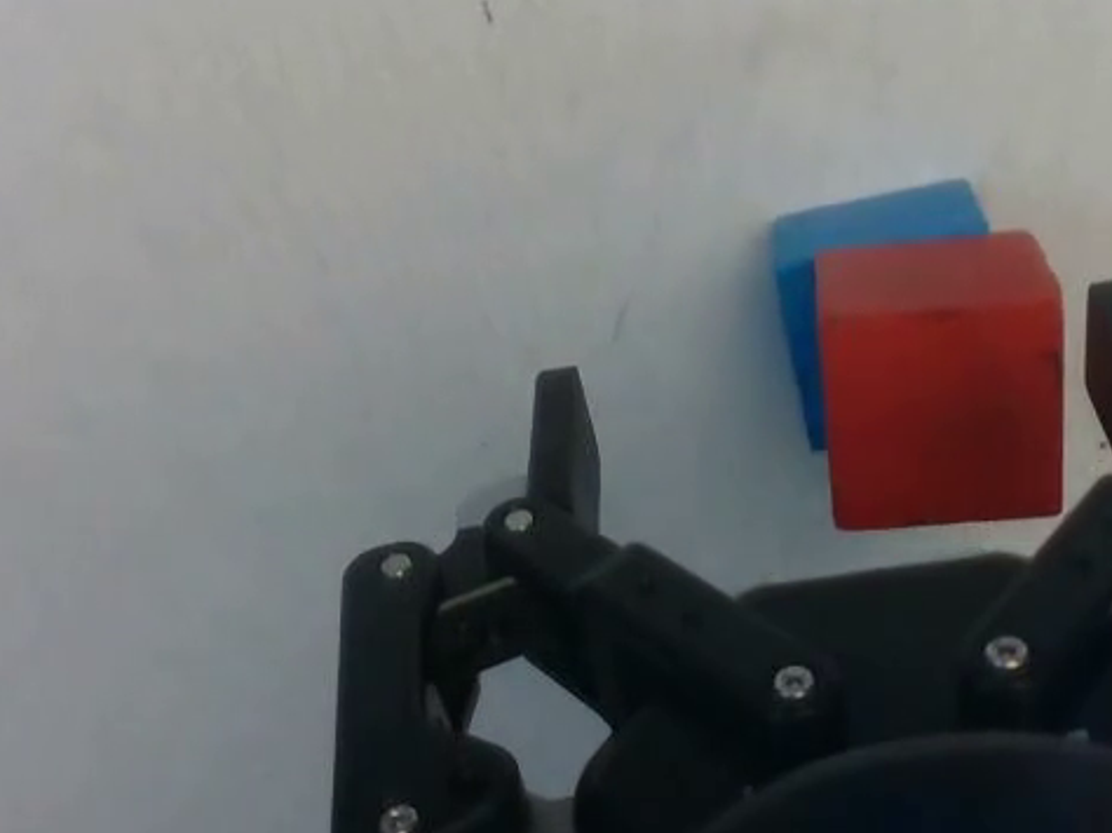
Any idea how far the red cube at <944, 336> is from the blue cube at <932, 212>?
3.0 inches
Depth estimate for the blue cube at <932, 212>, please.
13.6 inches
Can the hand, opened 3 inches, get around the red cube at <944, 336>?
Yep
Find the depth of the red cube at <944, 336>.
11.0 inches
